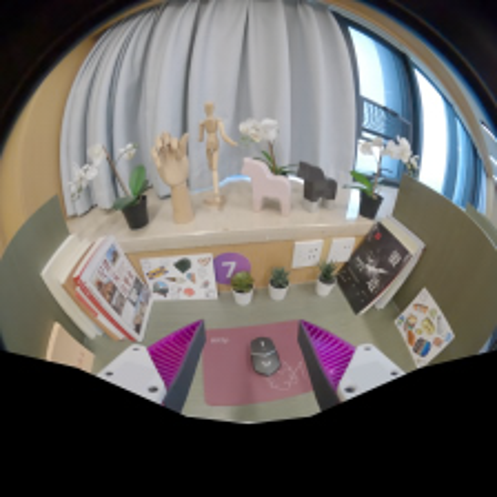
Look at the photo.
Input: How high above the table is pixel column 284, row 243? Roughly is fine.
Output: 162 mm.
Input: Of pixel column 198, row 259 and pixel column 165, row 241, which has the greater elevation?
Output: Pixel column 165, row 241.
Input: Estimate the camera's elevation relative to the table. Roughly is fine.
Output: 453 mm.
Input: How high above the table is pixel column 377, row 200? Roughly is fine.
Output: 281 mm.
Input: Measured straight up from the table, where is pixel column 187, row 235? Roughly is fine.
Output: 210 mm.
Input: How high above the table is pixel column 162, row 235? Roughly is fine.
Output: 214 mm.
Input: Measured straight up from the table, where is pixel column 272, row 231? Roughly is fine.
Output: 201 mm.
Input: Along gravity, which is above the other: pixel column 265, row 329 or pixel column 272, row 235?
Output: Pixel column 272, row 235.
